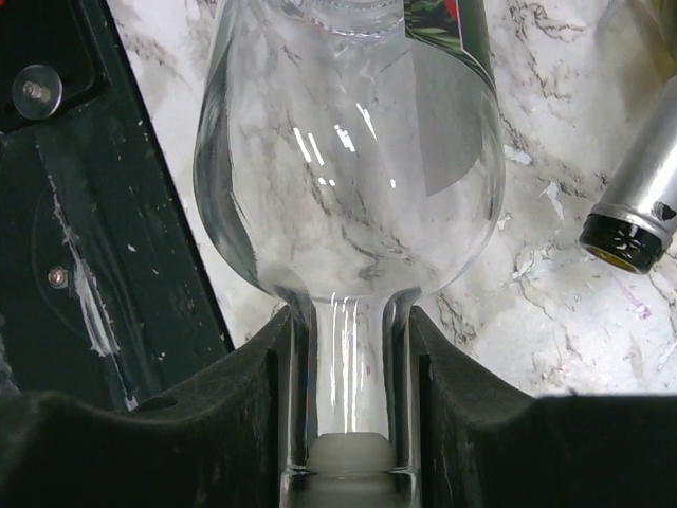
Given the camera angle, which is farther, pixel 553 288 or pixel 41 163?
pixel 41 163

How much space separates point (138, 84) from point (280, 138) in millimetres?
155

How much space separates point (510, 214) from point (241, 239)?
0.425 ft

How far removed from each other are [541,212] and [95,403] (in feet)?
0.83

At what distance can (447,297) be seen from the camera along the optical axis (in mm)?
220

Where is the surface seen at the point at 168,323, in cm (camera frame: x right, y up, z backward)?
(-9.0, -3.7, -25.1)

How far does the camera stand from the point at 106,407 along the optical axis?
256mm

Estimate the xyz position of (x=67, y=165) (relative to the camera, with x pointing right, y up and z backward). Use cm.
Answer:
(-14.9, 4.9, -26.4)

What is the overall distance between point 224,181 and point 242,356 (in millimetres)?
70

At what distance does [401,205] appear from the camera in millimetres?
141

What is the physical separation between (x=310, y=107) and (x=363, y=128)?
0.058 ft

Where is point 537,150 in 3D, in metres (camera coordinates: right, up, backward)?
(0.095, 0.049, -0.211)

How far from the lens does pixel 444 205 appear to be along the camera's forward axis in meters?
0.14

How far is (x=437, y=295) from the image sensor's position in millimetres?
221

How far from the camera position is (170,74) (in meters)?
0.25

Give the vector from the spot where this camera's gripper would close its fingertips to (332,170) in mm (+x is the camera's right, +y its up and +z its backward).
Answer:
(-8, 45, 6)

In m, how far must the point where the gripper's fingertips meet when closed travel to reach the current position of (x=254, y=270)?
0.04

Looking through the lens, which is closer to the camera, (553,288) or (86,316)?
(553,288)

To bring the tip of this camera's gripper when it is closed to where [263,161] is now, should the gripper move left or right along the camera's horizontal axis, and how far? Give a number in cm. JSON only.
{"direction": "left", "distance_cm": 2.9}

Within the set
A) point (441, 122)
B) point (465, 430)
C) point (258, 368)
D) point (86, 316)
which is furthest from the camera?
point (86, 316)

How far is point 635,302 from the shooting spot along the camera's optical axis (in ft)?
0.66

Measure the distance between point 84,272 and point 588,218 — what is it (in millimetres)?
251

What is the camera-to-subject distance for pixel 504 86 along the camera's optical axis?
0.21 m

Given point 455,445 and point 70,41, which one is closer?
point 455,445

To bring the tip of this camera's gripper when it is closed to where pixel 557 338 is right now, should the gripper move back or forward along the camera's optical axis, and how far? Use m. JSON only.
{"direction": "forward", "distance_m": 0.059}

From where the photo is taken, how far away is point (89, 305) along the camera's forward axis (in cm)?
25.8

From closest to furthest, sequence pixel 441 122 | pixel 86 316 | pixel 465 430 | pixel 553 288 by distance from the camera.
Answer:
1. pixel 465 430
2. pixel 441 122
3. pixel 553 288
4. pixel 86 316
